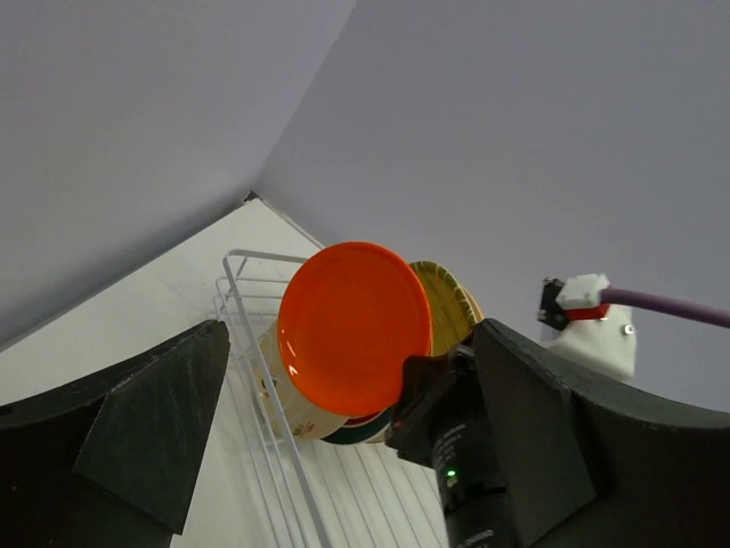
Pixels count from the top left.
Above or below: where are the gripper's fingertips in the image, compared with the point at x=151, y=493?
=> above
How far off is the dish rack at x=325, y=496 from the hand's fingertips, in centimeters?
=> about 39.2 cm
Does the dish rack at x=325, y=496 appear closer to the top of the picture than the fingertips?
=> no
